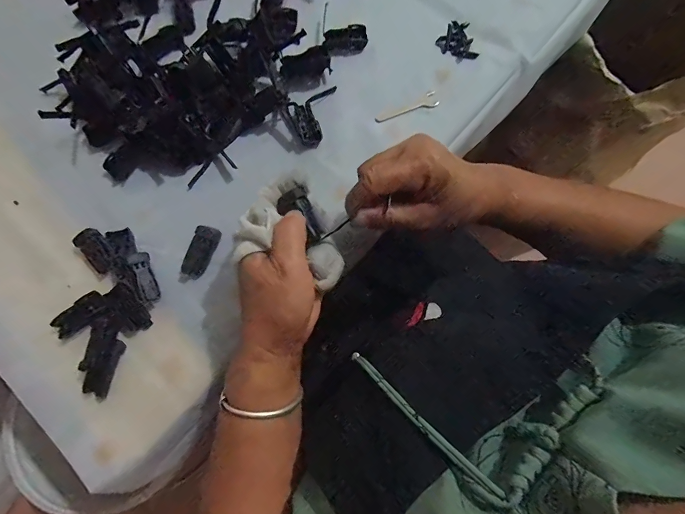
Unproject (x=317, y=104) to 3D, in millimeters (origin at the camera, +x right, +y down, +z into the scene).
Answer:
(-26, -156, 357)

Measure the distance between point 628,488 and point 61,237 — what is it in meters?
0.450

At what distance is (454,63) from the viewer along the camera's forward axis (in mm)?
371

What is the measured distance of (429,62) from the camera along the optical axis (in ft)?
1.236

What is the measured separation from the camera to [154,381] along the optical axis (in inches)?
12.13

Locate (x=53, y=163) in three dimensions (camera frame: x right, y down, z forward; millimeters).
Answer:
(-295, -95, 355)

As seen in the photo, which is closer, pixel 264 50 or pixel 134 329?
pixel 134 329

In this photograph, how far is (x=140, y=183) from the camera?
13.84 inches

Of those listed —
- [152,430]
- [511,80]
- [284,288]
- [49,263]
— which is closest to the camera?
[284,288]

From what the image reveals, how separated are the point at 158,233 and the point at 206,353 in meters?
0.124

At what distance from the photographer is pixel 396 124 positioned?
35.7cm

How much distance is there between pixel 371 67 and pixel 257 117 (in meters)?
0.135

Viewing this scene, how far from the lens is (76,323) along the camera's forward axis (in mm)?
305

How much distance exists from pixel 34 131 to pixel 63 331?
21.8cm

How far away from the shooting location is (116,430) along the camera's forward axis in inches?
11.66

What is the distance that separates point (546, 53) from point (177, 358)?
49.4cm

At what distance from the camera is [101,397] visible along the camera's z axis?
0.298 metres

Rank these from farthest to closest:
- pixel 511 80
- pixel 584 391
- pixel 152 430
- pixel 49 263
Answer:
pixel 511 80 → pixel 49 263 → pixel 152 430 → pixel 584 391

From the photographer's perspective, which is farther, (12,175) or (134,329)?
(12,175)

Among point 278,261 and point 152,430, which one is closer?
point 278,261

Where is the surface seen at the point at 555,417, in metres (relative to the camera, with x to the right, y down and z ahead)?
(0.106, 0.080, 0.173)

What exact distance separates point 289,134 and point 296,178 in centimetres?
10.8

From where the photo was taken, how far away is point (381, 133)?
1.163 ft
